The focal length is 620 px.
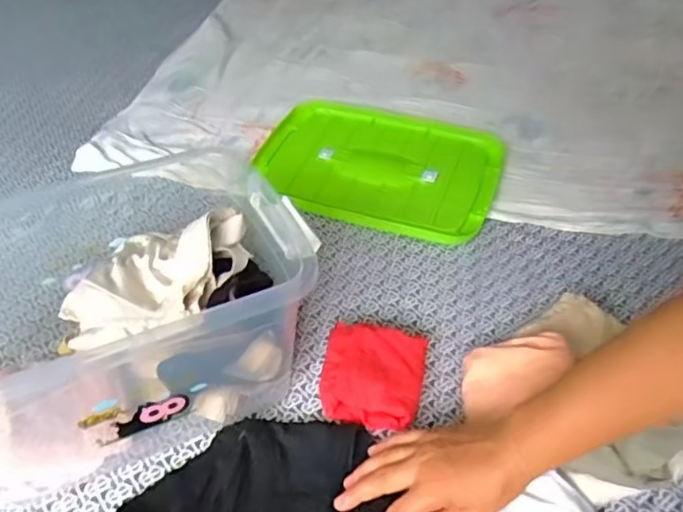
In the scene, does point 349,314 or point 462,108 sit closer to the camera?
point 349,314

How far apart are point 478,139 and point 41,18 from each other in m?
0.991

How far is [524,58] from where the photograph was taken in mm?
1295

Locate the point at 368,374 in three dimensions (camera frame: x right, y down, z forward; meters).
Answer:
(0.026, 0.114, 0.599)

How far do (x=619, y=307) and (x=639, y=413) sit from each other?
339 millimetres

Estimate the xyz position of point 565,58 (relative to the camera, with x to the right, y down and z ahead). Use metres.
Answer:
(0.476, -0.419, 1.321)

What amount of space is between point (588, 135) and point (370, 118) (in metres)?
0.338

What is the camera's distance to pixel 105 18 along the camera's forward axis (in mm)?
1360

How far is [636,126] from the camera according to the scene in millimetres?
967

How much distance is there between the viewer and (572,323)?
26.44 inches

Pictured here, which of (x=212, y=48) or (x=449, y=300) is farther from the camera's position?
(x=212, y=48)

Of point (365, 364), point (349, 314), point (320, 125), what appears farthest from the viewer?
point (320, 125)

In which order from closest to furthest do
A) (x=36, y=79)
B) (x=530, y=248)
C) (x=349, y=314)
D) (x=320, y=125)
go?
(x=349, y=314) → (x=530, y=248) → (x=320, y=125) → (x=36, y=79)

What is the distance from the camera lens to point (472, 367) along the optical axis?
0.618m

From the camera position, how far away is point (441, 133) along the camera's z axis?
93.4 centimetres

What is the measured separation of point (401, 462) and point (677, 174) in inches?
24.83

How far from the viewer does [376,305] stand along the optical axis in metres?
0.717

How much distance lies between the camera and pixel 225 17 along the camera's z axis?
49.02 inches

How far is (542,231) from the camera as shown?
0.816 metres

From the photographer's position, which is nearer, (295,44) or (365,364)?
(365,364)

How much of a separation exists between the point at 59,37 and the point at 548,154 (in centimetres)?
102.7

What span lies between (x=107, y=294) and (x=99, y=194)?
13.0 cm

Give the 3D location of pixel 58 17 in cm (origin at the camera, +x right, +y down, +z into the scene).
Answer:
(-60.6, -51.1, 133.2)
